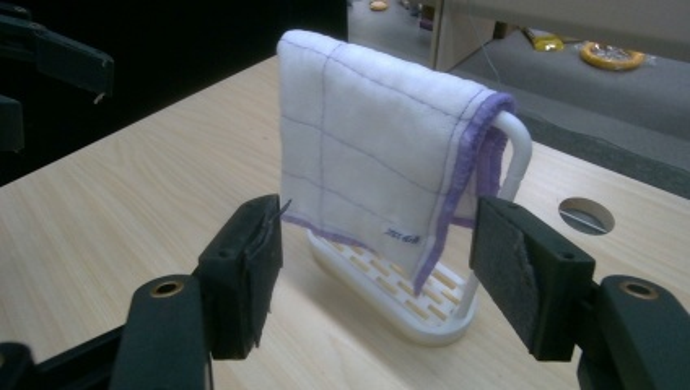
For this image, determine the depth of point column 671, row 64. 172.3 cm
I'd like to know which is nearer the camera: the slotted tray at column 407, row 304 or the cloth at column 370, row 174. the cloth
What's the distance from my viewpoint to point column 305, row 268? 32.8 cm
